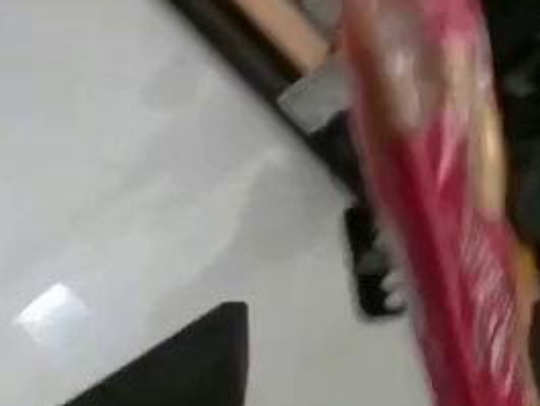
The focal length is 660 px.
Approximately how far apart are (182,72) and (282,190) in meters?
0.137

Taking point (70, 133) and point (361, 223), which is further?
point (70, 133)

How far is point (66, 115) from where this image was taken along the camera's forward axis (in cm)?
50.5

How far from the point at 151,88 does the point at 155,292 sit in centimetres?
18.9

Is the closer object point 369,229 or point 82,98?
point 369,229

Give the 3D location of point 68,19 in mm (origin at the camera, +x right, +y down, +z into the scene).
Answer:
(-162, -149, 557)

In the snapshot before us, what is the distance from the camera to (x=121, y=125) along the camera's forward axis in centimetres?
52.9

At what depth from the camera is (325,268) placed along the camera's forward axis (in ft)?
1.865

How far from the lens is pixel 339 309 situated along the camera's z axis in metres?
0.553

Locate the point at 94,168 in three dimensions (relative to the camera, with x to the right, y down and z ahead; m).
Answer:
(-0.126, -0.025, 0.494)

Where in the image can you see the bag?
(459,237)

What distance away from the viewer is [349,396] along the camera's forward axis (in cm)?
50.9

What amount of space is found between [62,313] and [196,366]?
36.7 cm

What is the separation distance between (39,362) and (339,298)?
0.253m

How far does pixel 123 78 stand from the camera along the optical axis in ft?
1.818

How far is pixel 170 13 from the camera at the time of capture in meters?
0.631

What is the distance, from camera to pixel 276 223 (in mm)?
564

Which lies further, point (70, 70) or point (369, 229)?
point (70, 70)
